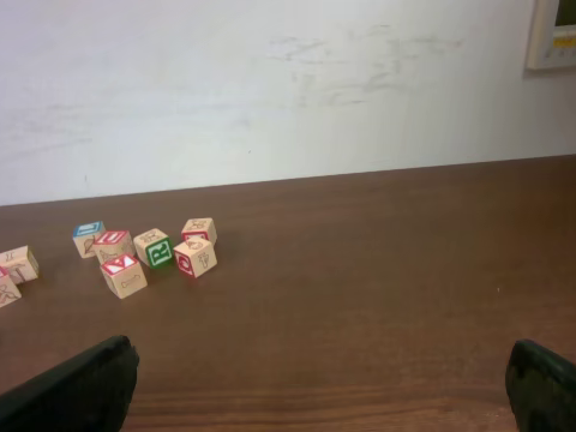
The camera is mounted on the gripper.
Prompt: What side-to-side motion aligns the claw with the red-lettered block seen at column 113, row 245? Answer in cm. Digits only. Use signs: + is left.
Response: 23.4

Prompt: how far do the fingers have to go forward to get to the red-lettered block seen at column 113, row 245
Answer in cm. Digits only.
Response: 30.8

